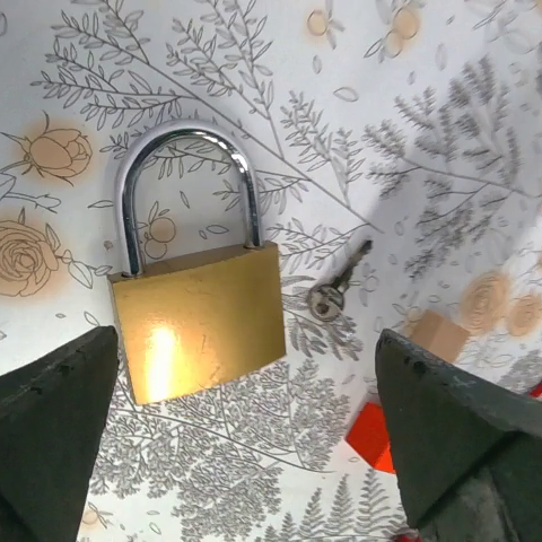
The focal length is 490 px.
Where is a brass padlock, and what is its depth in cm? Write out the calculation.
Position in the image: (195, 304)
Endpoints: (163, 124), (218, 384)
Span in the image = sqrt((218 - 163)^2 + (384 - 124)^2) = 266 px
Real span ≈ 10.0 cm
Depth = focal length * real span / span in the image = 490 * 10.0 / 266 = 18.4 cm
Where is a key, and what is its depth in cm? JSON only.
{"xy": [325, 296], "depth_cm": 22.3}
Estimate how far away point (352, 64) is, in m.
0.194
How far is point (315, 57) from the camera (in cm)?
18.7
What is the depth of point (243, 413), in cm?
22.7
